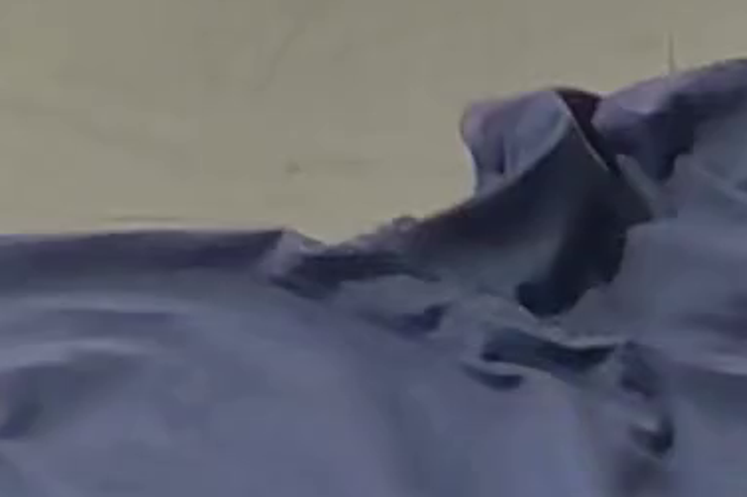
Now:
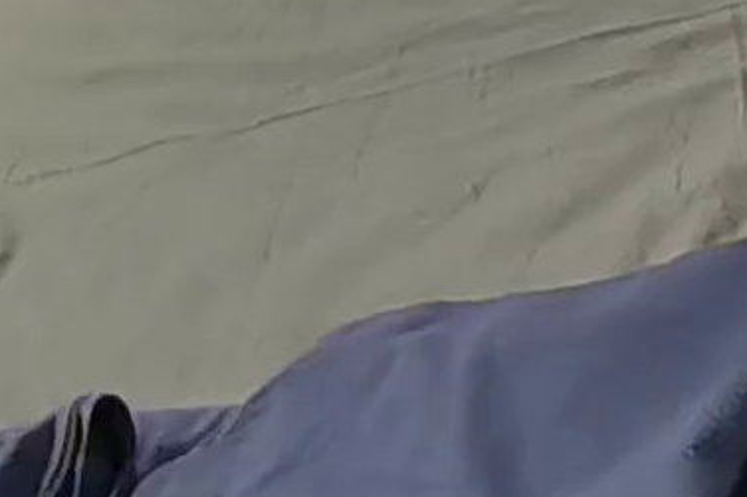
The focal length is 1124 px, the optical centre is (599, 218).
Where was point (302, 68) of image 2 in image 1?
[179, 156]
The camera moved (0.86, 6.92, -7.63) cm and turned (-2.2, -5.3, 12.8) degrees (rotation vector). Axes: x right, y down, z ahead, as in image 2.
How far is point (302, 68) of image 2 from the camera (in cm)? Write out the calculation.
Same point in image 1: (179, 156)
Lens distortion: too large to triangulate
Estimated depth ≈ 57.1 cm
